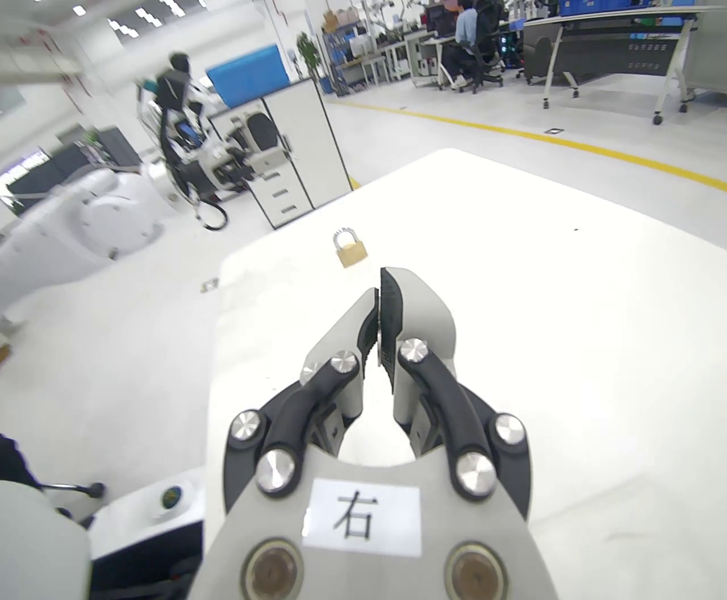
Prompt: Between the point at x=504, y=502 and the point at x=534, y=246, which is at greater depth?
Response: point at x=534, y=246

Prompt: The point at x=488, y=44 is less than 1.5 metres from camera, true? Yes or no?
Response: No

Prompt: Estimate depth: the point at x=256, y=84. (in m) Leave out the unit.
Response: 1.55

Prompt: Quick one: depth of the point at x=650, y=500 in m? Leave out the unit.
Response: 0.16

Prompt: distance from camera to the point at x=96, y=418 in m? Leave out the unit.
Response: 1.37

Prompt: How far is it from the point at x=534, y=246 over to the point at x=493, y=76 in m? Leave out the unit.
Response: 4.99

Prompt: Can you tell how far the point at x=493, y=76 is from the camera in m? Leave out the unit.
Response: 3.94

